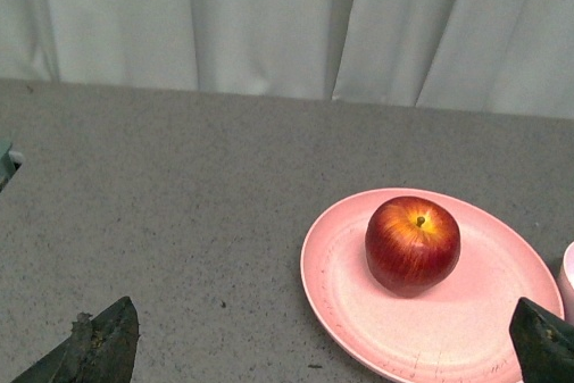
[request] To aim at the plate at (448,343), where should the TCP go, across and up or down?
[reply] 5.2in right, 7.9in down.
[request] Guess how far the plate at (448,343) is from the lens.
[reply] 14.8in.
